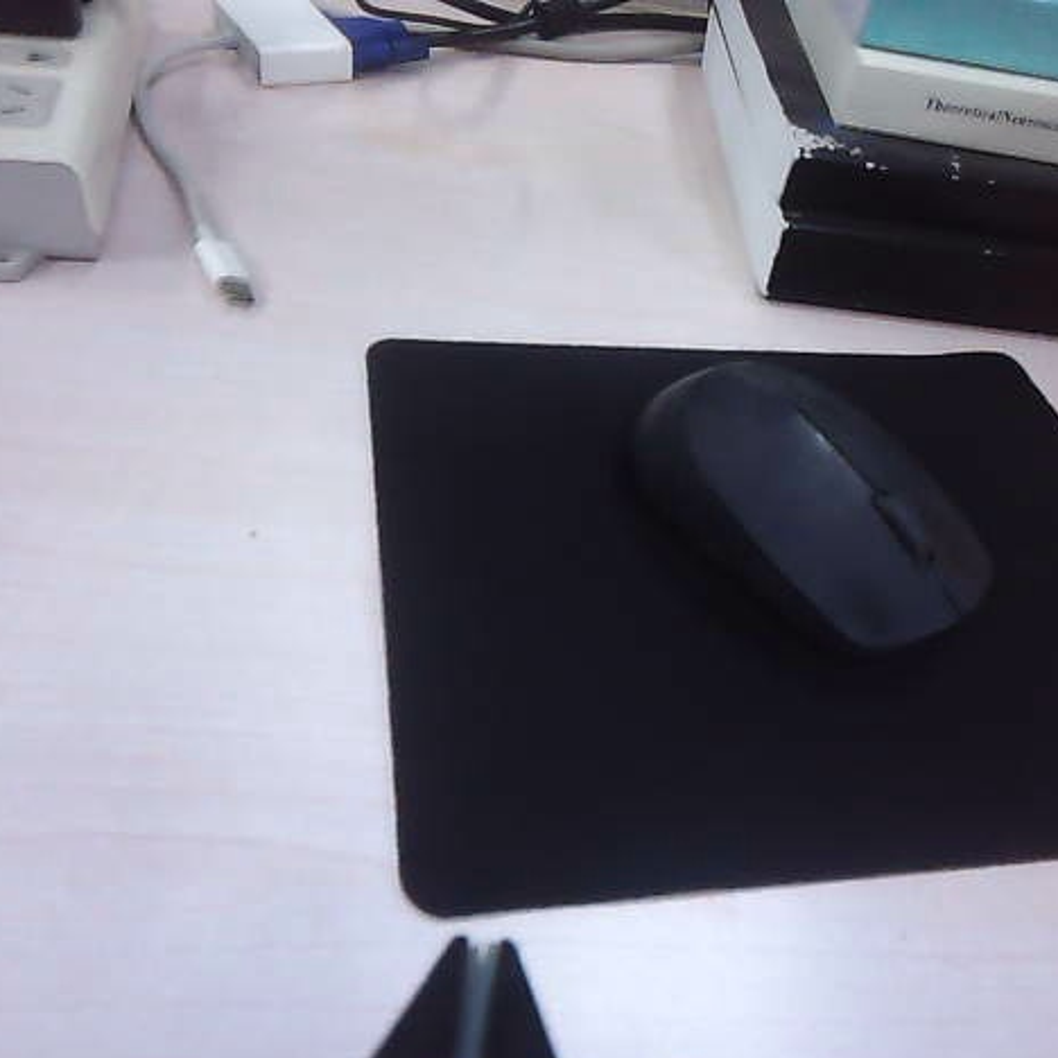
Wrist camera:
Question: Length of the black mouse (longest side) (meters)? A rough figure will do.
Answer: 0.09 meters

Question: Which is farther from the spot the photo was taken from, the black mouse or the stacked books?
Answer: the stacked books

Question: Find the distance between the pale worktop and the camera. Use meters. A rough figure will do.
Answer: 0.21 meters

